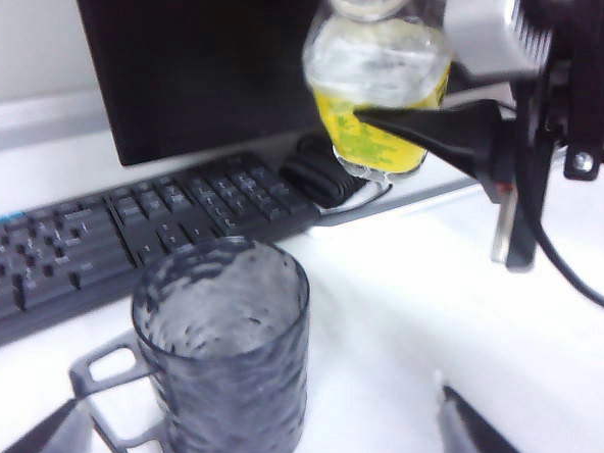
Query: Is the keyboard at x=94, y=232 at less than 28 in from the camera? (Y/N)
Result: Y
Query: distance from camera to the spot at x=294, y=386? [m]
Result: Estimated at 0.215 m.
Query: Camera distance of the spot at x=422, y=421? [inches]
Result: Depth: 10.1 in.
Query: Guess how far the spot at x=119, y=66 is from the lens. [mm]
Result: The camera is 292 mm from the spot at x=119, y=66.
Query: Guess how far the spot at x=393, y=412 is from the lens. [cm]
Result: Roughly 26.1 cm from the viewpoint.
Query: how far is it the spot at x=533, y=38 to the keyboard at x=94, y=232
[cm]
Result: Just about 33.1 cm.
